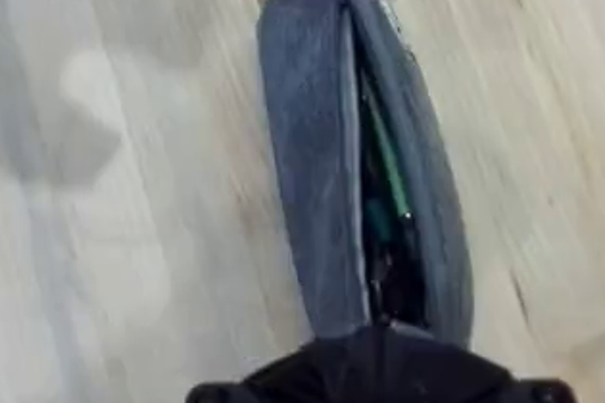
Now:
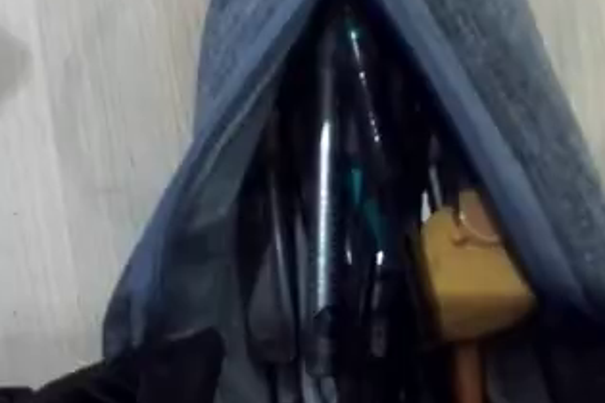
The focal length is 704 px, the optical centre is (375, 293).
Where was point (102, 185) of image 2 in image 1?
[180, 211]
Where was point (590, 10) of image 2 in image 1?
[470, 72]
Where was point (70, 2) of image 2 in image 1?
[143, 100]
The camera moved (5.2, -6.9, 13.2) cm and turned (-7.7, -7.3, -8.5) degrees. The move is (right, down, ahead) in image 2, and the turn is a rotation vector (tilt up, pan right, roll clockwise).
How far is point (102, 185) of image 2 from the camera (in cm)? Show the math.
Same point in image 1: (180, 211)
Lens distortion: small
With the camera's turn undone = (180, 211) rotated by (7.7, 7.3, 8.5) degrees = (291, 95)
Shift in x = 291 - 102 = 189 px
Pixels from centre = 291 - 375 = -84 px
Depth = (focal length · move right - pixels from centre · move ahead) / shift = (704 · 5.2 - (-84) · 13.2) / 189 = (3660.8 - (-1108.8)) / 189 = 4769.6 / 189 = 25.2 cm
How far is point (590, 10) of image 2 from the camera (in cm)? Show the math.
Same point in image 1: (470, 72)
Lens distortion: small
With the camera's turn undone = (470, 72) rotated by (7.7, 7.3, 8.5) degrees = (613, -20)
Shift in y = -20 - 10 = -30 px
Pixels from centre = -20 - 293 = -313 px
Depth = (focal length · move down - pixels from centre · move ahead) / shift = (704 · (-6.9) - (-313) · 13.2) / (-30) = (-4857.6 - (-4131.6)) / (-30) = -726 / (-30) = 24.2 cm
